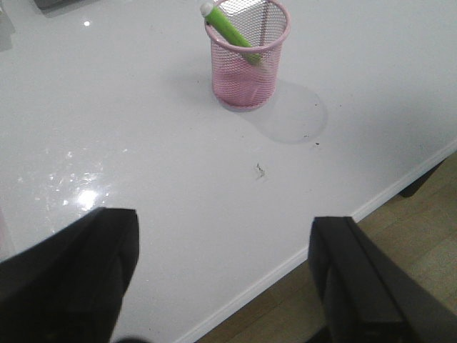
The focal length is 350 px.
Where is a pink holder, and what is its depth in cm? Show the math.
Location: (243, 83)
Edges: (211, 55), (280, 55)
Apparent size = 280 - 211 = 69 px
True size ≈ 7.3 cm
Depth = focal length · true size / apparent size = 350 · 7.3 / 69 = 37.0 cm
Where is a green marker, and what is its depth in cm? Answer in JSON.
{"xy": [211, 12], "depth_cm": 34.6}
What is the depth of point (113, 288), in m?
0.087
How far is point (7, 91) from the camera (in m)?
0.442
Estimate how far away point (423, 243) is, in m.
1.173
